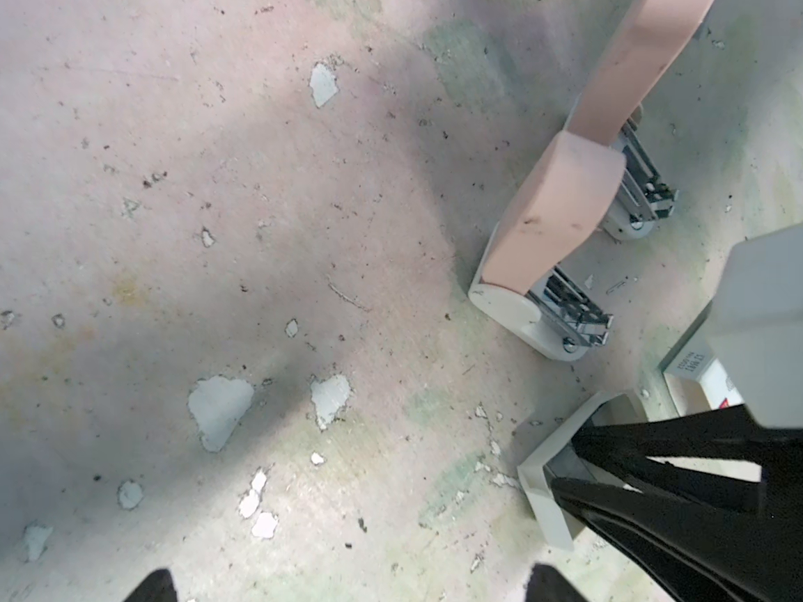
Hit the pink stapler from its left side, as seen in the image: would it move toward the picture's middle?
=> no
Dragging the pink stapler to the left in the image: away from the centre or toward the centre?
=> toward the centre
